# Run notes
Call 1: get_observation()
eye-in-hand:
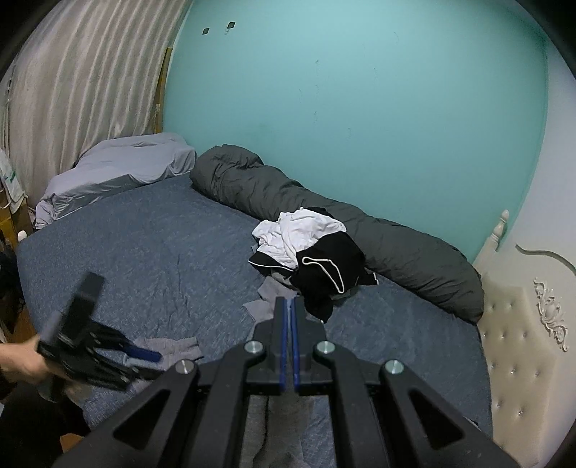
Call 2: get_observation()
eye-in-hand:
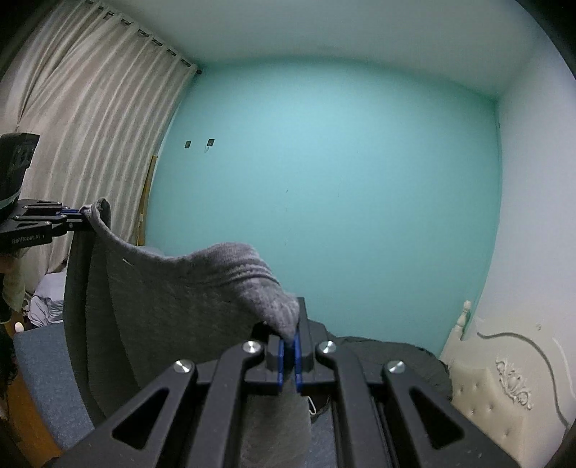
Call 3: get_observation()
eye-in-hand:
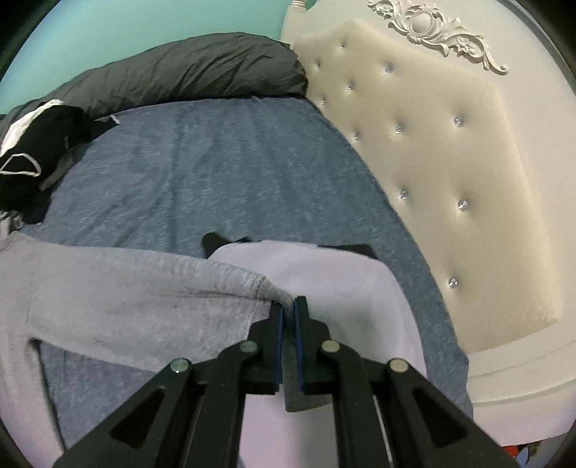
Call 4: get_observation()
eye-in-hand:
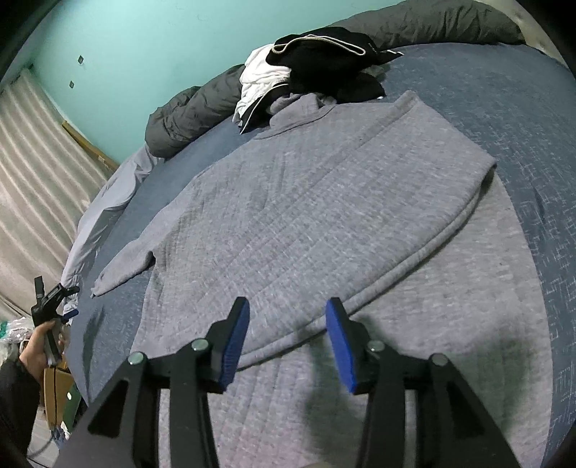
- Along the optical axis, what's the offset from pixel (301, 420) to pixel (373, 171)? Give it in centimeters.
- 8.5 centimetres
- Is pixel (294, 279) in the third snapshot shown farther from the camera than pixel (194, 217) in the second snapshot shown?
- nope
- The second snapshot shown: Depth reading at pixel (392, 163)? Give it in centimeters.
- 129.8 centimetres
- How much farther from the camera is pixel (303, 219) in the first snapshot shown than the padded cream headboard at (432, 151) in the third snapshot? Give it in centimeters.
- 59.0 centimetres
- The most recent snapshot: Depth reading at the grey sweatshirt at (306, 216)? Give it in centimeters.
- 21.6 centimetres
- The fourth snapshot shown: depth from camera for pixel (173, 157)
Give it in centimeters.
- 89.8 centimetres
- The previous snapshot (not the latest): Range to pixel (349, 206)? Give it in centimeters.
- 40.3 centimetres
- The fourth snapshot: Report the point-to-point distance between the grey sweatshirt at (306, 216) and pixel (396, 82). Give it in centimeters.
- 39.8 centimetres
